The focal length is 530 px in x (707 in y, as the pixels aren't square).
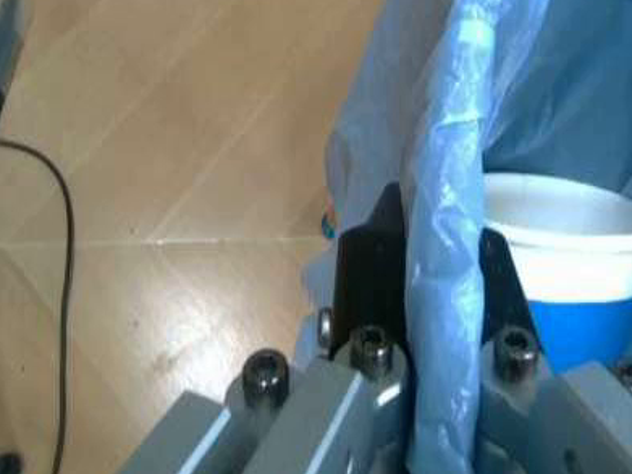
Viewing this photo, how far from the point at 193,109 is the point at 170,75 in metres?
0.06

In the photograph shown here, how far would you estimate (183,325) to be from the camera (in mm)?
783

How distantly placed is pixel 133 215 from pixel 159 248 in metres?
0.05

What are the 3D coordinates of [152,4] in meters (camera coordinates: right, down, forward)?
(-0.265, -0.288, 0.881)

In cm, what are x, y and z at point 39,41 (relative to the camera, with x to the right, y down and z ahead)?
(-42.5, -22.8, 84.8)

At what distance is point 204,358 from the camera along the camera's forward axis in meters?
0.78

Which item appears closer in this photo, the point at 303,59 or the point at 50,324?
the point at 50,324

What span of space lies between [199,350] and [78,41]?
41.5 cm

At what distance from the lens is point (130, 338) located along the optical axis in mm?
772

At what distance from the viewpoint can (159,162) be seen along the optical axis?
2.717 ft

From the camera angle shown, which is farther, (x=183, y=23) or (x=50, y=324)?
(x=183, y=23)

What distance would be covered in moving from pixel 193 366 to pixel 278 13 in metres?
0.46

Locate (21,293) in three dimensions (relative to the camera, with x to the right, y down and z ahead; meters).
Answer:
(-0.404, 0.058, 0.770)

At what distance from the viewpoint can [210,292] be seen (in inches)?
31.36

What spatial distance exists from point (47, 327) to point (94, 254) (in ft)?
0.31

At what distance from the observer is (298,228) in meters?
0.83

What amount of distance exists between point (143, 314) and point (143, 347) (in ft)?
0.11

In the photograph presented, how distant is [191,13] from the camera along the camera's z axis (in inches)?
34.84

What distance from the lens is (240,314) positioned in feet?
2.60

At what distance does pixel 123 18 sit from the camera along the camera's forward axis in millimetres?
871
